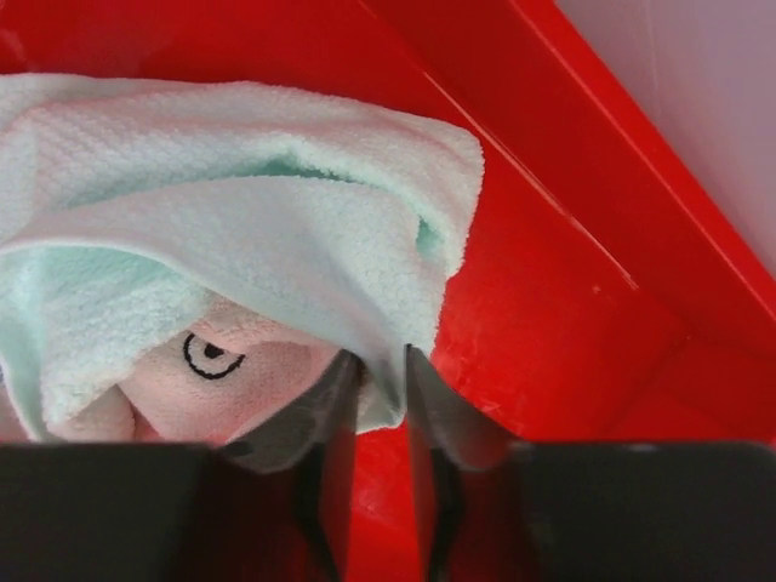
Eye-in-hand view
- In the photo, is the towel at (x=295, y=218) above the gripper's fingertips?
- Yes.
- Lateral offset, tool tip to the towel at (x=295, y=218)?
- For the towel at (x=295, y=218): 2.5 cm to the left.
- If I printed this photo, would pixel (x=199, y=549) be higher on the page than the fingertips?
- No.
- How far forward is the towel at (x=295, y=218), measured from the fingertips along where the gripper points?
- Approximately 2.7 cm.
